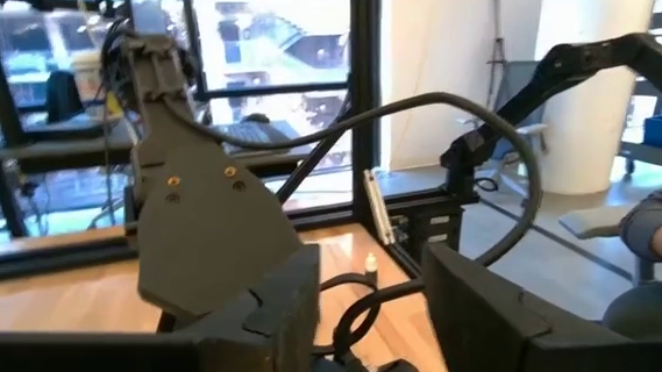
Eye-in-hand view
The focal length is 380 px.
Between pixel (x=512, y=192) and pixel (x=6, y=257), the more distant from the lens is pixel (x=512, y=192).
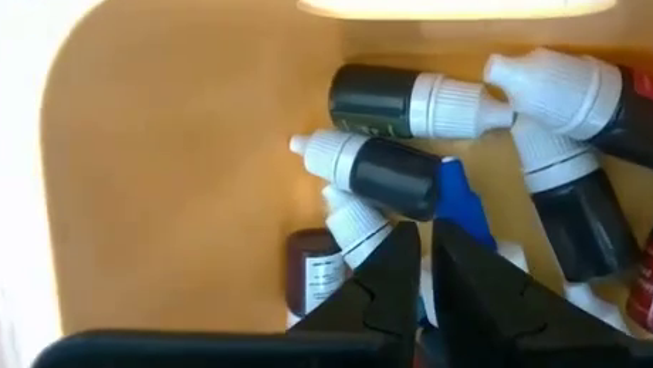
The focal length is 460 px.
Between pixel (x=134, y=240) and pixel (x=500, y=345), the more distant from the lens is pixel (x=134, y=240).
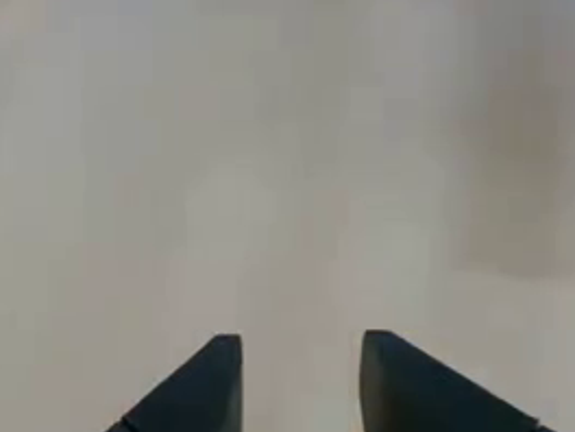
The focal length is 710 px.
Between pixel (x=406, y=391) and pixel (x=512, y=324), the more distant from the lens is pixel (x=512, y=324).
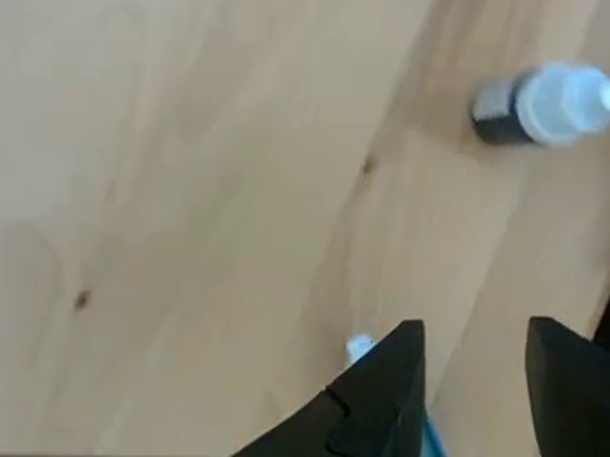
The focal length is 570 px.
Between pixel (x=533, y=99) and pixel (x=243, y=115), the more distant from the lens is pixel (x=243, y=115).
